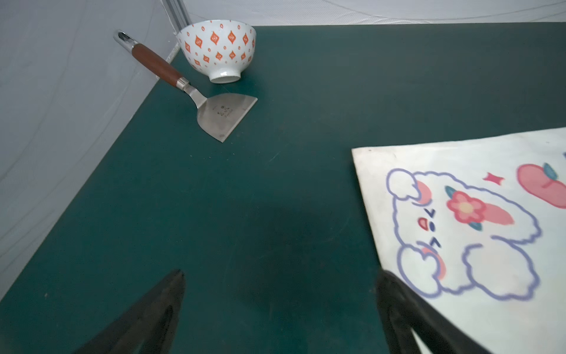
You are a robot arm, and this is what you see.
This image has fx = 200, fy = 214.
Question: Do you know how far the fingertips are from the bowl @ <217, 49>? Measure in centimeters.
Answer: 28.2 cm

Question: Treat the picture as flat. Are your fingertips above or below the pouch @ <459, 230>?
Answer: below

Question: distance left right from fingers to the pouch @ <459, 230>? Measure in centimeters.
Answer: right 16.4 cm

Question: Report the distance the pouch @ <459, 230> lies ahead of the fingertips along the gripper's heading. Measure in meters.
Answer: 0.076 m

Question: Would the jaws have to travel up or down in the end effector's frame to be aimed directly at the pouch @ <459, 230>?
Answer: down

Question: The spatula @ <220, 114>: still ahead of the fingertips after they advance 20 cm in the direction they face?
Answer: yep

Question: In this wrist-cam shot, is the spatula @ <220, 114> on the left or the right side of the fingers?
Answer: left

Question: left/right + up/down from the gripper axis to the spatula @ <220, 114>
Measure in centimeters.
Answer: left 9.1 cm and up 2.5 cm

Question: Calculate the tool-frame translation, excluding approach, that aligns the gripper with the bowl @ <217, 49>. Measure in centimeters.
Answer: left 8.5 cm and up 10.5 cm

